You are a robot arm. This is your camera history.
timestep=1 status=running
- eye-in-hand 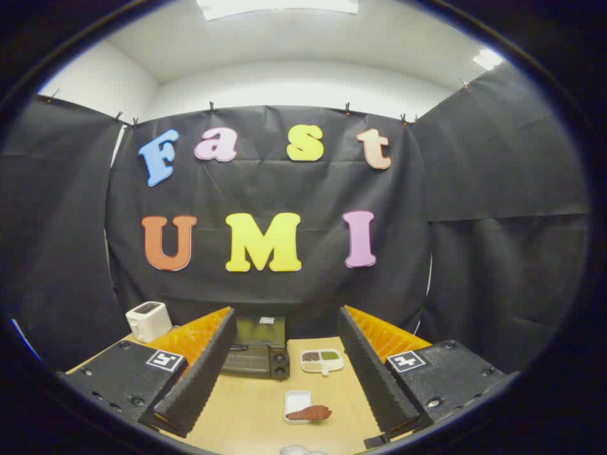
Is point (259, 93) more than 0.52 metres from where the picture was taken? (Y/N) Y
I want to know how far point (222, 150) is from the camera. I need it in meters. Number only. 0.933
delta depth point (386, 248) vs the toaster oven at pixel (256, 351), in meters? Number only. 0.496
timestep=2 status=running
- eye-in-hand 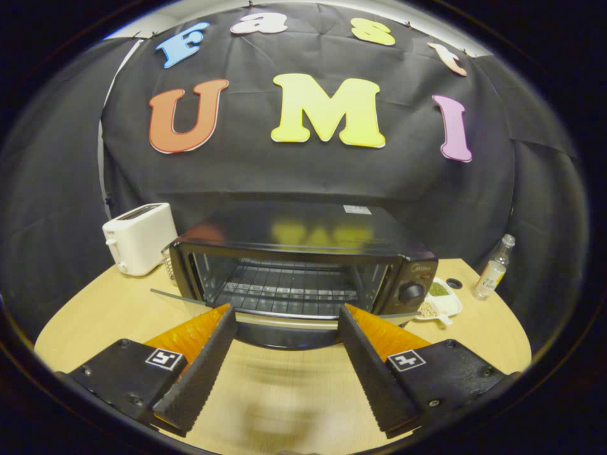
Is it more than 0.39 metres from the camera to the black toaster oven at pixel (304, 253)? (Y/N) N
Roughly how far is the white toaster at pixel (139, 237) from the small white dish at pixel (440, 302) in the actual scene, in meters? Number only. 0.724
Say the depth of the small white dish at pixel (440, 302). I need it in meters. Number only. 0.341
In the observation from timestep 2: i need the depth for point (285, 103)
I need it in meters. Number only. 0.524
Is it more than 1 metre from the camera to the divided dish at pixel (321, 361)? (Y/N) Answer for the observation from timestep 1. N
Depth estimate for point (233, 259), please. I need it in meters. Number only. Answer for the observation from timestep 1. 0.900
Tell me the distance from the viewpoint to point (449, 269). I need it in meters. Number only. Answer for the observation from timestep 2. 0.486
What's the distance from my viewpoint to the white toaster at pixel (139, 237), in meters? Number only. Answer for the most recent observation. 0.380
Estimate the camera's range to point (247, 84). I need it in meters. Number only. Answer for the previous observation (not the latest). 1.006
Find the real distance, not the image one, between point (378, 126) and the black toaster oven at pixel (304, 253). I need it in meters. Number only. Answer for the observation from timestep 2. 0.576
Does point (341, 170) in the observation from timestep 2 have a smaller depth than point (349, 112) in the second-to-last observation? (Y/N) Y
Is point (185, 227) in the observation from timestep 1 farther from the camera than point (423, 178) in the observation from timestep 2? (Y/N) Y
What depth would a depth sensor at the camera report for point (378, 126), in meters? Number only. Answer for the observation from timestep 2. 0.542
